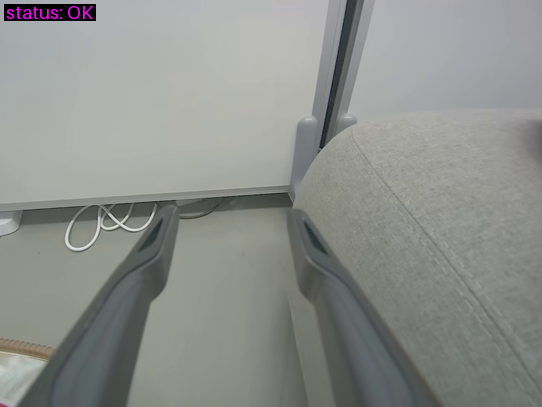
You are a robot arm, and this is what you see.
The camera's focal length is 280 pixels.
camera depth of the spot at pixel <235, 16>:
41.5 cm
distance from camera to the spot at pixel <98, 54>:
40.0 cm
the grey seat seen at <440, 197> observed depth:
18.3 cm
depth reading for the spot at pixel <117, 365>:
5.7 cm
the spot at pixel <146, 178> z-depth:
55.5 cm
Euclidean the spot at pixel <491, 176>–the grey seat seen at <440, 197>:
3.5 cm
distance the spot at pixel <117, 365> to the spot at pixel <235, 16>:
48.3 cm
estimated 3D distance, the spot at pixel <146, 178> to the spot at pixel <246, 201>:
25.9 cm
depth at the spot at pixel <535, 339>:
11.6 cm
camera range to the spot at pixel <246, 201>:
71.7 cm
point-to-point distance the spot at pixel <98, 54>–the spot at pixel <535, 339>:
55.4 cm
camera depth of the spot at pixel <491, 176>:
18.5 cm
